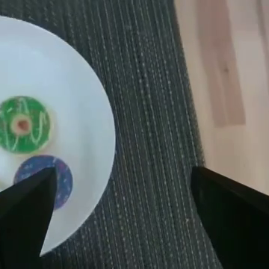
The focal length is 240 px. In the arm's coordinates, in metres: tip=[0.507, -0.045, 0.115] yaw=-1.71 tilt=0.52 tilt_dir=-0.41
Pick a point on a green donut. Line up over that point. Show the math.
Green donut: pixel (22, 125)
Where the gripper would land: (100, 177)
Gap right in the image: about -0.062 m
Gap up in the image: about 0.041 m
Image right, in the arm's axes = (cos(yaw), sin(yaw)) = (cos(-1.71), sin(-1.71)) = (-0.139, -0.990)
Image up, in the arm's axes = (-sin(yaw), cos(yaw)) = (0.990, -0.139)
Move = gap right * image right + gap up * image up = -0.062 * (-0.139, -0.990) + 0.041 * (0.990, -0.139) = (0.049, 0.056) m
Target = tip + move = (0.507, -0.045) + (0.049, 0.056) = (0.556, 0.011) m
Distance to move = sqrt(0.049^2 + 0.056^2) = 0.074 m
Already lined up (within 0.02 m)? 0.074 >= 0.02, so no
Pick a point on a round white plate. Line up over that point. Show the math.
Round white plate: pixel (80, 97)
Where the gripper would land: (100, 177)
Gap right in the image: about -0.016 m
Gap up in the image: about 0.070 m
Image right, in the arm's axes = (cos(yaw), sin(yaw)) = (cos(-1.71), sin(-1.71)) = (-0.139, -0.990)
Image up, in the arm's axes = (-sin(yaw), cos(yaw)) = (0.990, -0.139)
Move = gap right * image right + gap up * image up = -0.016 * (-0.139, -0.990) + 0.070 * (0.990, -0.139) = (0.072, 0.006) m
Target = tip + move = (0.507, -0.045) + (0.072, 0.006) = (0.579, -0.039) m
Distance to move = sqrt(0.072^2 + 0.006^2) = 0.072 m
Already lined up (within 0.02 m)? 0.072 >= 0.02, so no
